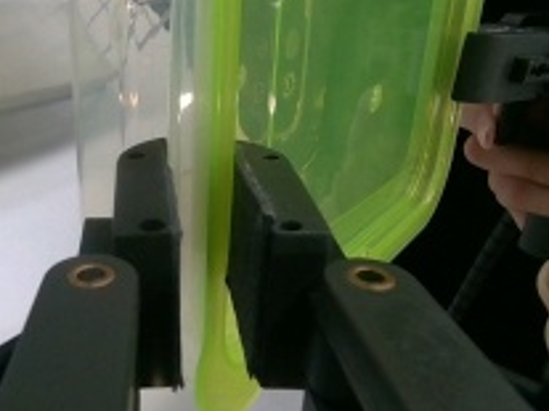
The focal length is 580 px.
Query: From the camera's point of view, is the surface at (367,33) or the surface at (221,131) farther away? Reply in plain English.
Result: The surface at (367,33) is farther.
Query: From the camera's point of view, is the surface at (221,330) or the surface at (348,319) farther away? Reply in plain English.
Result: The surface at (221,330) is farther.
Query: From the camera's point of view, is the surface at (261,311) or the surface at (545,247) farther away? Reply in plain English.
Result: The surface at (545,247) is farther.
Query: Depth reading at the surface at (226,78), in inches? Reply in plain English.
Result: Roughly 3.7 inches from the viewpoint.
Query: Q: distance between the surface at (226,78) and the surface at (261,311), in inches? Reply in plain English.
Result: Straight line: 1.5 inches.
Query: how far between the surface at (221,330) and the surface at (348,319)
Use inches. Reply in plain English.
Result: It's about 1.9 inches.
